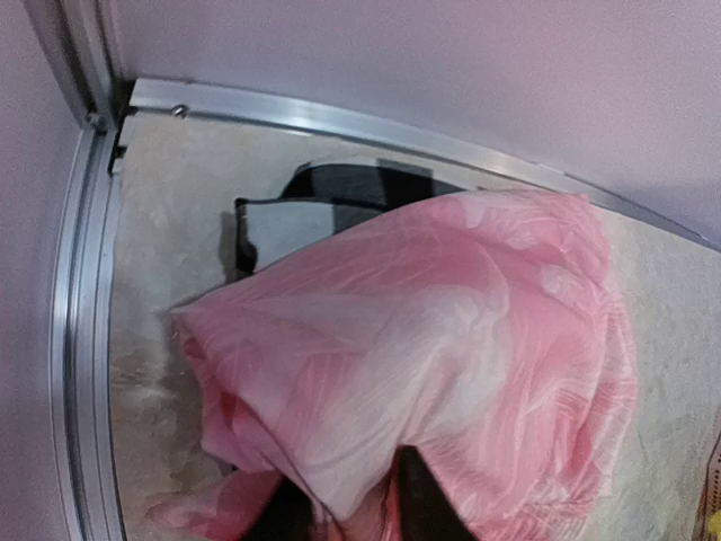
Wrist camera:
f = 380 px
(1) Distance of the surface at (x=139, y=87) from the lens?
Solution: 200 mm
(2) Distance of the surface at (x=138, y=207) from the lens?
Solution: 180 mm
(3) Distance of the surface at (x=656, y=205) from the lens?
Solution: 394 mm
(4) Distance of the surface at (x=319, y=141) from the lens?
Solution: 227 mm
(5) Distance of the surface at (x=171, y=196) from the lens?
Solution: 189 mm
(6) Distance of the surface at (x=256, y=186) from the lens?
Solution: 208 mm
